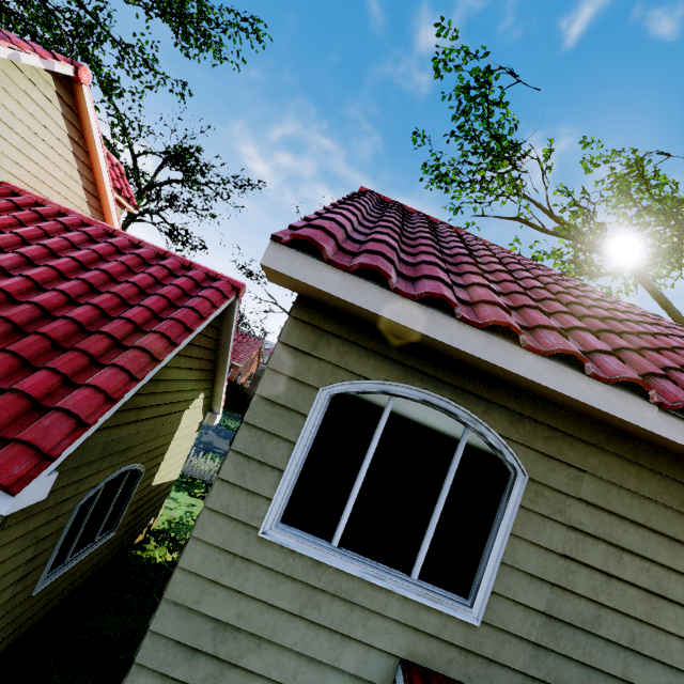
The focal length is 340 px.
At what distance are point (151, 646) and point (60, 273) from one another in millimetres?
5555

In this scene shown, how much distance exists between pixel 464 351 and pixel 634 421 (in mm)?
1441

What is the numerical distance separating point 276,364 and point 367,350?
0.82 m

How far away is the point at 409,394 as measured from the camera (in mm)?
3031

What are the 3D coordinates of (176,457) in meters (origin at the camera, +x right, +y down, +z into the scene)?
(-4.19, 2.95, 8.69)

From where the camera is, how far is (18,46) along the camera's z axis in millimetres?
6105

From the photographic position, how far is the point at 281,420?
296cm

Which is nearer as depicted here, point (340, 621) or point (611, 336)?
point (340, 621)

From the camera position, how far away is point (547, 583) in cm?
296

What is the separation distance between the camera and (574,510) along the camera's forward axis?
9.96 ft

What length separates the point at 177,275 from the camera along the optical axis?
22.0ft

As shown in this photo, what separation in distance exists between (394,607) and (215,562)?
153cm

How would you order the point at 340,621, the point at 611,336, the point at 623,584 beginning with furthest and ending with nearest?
the point at 611,336
the point at 623,584
the point at 340,621

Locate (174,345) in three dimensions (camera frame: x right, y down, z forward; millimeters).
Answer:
(-2615, 58, 5348)

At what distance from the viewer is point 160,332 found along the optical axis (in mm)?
5312

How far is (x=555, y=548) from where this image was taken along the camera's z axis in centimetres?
298

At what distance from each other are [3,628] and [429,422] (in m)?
6.27

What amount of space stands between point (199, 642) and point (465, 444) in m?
2.71

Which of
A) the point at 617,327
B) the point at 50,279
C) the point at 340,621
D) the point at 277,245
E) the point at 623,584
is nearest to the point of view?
the point at 277,245

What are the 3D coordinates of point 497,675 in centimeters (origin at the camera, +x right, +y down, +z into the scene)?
(129, 278, 285)

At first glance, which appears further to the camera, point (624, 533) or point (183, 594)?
point (624, 533)

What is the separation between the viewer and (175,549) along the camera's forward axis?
887 centimetres

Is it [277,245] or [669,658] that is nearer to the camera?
[277,245]
